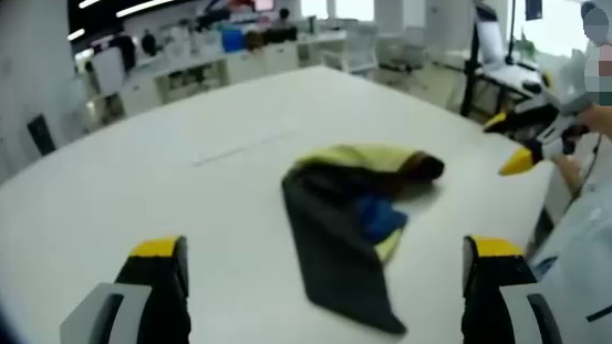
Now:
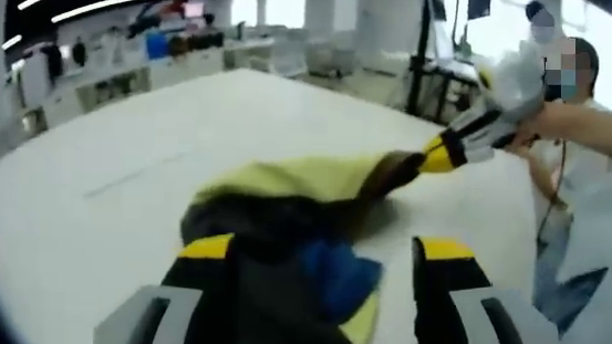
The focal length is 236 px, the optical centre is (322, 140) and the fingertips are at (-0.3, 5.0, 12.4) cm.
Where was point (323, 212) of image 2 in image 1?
[374, 178]
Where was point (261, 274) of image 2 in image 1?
[332, 214]
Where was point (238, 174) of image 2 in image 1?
[325, 150]
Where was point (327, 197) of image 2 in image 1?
[379, 169]
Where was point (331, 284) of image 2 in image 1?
[371, 222]
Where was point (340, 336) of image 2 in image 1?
[372, 252]
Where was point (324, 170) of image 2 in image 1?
[381, 152]
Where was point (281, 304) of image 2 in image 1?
[341, 229]
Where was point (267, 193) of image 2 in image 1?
[343, 163]
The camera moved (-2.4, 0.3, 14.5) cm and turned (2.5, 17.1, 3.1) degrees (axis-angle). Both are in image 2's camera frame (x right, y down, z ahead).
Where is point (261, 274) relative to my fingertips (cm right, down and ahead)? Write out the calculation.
Same point in image 1: (332, 214)
Lens distortion: too large to triangulate
Estimated depth: about 17.8 cm
Right of the camera: about -5.4 cm
Down from the camera: about 11.9 cm
Offset = (right, down, depth) - fingertips = (-5.4, 11.9, 17.8) - (-0.3, 5.0, 12.4) = (-5.1, 6.9, 5.4) cm
If I closed now, would that point be between the fingertips? no
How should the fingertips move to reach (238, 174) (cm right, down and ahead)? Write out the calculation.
Same point in image 1: (325, 150)
Lens distortion: too large to triangulate
Estimated depth: about 24.4 cm
Right of the camera: about -9.2 cm
Down from the camera: about 3.7 cm
Offset = (right, down, depth) - fingertips = (-9.2, 3.7, 24.4) - (-0.3, 5.0, 12.4) = (-8.9, -1.3, 12.0) cm
If I closed now, would that point be between the fingertips? no
